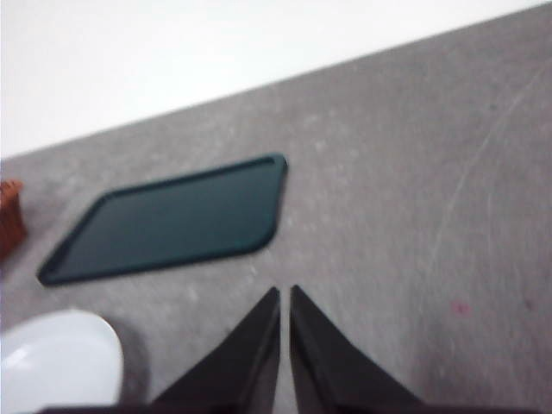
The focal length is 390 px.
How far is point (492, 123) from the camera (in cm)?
38.8
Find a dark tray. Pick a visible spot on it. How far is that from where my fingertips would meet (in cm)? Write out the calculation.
Where the fingertips would meet: at (285, 299), depth ≈ 12.3 cm
Dark tray: at (172, 220), depth ≈ 42.7 cm
Ahead = object depth − fingertip depth = 42.7 − 12.3 = 30.4 cm
Right of the fingertips ≈ -12.3 cm
Down from the fingertips ≈ -1.4 cm
Straight-line distance = √(ahead² + right² + down²) = √(30.4² + (-12.3)² + (-1.4)²) = 32.8 cm
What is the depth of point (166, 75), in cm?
70.7
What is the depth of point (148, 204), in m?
0.47
